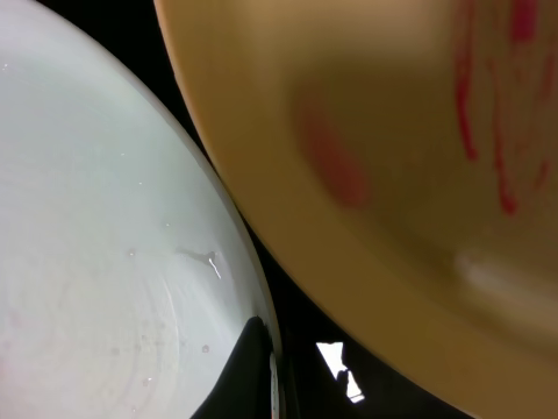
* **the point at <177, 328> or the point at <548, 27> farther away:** point at <177, 328>
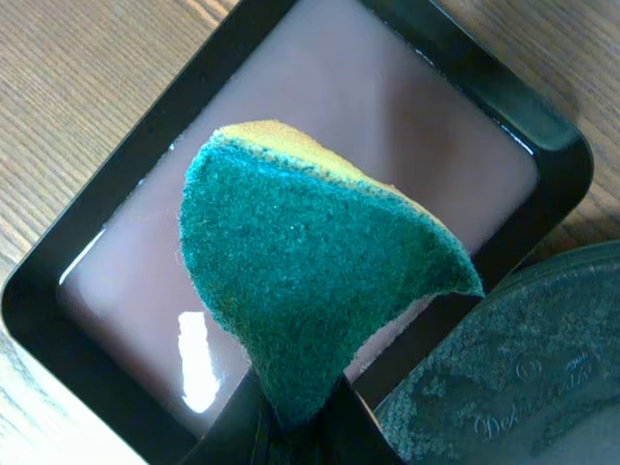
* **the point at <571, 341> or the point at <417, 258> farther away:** point at <571, 341>
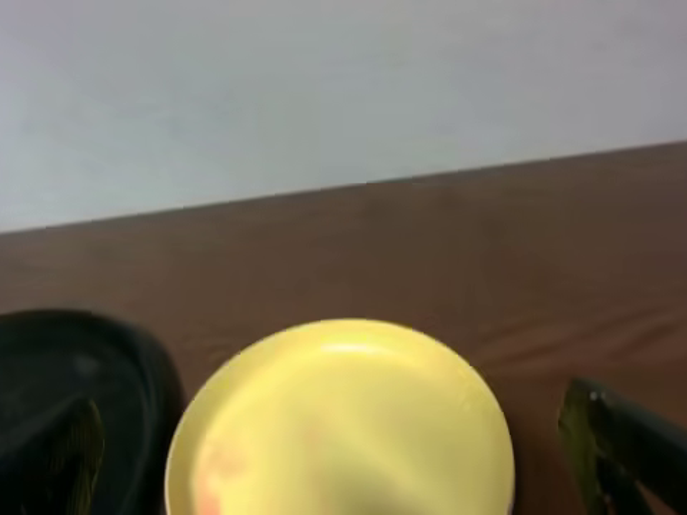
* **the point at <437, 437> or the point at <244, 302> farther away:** point at <244, 302>
